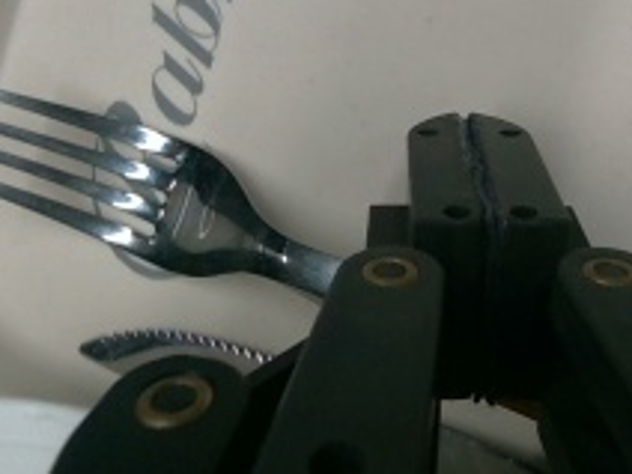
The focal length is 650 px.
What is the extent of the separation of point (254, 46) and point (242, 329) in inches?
2.10

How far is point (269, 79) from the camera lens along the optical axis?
0.123 metres

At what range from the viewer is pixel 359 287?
0.076 meters

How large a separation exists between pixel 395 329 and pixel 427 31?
64 millimetres

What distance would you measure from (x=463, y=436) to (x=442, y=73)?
6.0 centimetres

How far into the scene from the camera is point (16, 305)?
0.145 meters

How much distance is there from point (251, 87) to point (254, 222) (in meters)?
0.025

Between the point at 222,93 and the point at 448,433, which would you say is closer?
the point at 448,433

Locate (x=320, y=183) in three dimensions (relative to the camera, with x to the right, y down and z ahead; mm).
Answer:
(1, -10, 119)

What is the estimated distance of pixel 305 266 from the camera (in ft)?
0.394

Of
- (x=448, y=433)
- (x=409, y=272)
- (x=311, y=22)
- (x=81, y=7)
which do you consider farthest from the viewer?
(x=81, y=7)

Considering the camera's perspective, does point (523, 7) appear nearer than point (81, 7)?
Yes

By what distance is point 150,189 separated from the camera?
0.436 ft

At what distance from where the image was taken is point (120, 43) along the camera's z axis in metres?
0.137

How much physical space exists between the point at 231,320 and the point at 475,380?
0.178 ft

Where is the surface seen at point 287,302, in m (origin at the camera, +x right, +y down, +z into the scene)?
(-0.005, 0.012, 0.122)

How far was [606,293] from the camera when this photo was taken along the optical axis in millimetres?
69

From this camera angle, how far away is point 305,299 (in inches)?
4.73

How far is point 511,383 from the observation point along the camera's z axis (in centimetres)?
8.4

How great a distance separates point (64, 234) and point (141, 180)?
0.021 meters

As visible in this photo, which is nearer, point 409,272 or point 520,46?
point 409,272

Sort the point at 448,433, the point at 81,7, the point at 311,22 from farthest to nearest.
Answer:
the point at 81,7
the point at 311,22
the point at 448,433

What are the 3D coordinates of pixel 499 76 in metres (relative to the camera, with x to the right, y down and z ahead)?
(0.031, -0.027, 0.106)
